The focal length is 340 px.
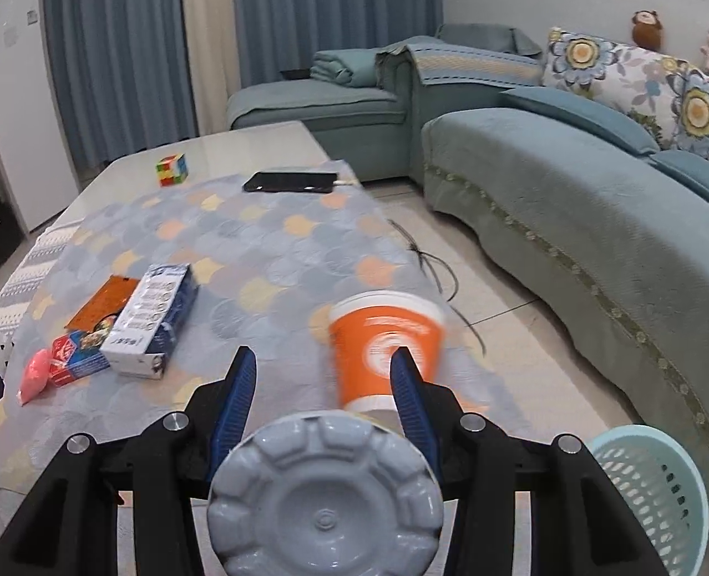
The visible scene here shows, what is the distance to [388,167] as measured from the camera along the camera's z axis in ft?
4.67

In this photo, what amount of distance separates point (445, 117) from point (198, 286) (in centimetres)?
104.3

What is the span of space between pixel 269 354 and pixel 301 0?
7.622 feet

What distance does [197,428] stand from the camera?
77 millimetres

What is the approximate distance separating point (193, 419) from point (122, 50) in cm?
241.6

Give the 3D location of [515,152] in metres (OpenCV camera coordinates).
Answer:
(0.440, -0.357, 0.794)

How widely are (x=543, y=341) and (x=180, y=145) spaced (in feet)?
4.08

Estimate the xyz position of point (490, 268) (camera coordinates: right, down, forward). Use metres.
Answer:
(0.439, -0.061, 1.038)

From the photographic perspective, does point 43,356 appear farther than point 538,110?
No

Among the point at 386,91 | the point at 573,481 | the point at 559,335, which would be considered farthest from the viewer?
the point at 386,91

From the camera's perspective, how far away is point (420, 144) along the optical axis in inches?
50.43

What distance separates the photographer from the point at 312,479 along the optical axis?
6.7 centimetres

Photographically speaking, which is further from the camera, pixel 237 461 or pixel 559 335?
pixel 559 335

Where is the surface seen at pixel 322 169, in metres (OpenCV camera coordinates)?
(-0.060, -0.231, 0.638)

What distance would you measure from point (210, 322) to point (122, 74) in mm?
2199

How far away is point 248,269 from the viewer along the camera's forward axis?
1.304 feet

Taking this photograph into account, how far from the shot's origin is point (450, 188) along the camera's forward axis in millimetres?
1151

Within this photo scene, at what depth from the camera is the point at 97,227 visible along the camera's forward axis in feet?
1.66

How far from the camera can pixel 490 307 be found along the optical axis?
903 millimetres

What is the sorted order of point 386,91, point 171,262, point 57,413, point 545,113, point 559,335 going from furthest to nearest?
1. point 386,91
2. point 545,113
3. point 559,335
4. point 171,262
5. point 57,413

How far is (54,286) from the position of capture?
1.220 ft

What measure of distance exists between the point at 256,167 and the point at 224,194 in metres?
0.16

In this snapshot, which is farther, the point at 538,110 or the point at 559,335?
the point at 538,110
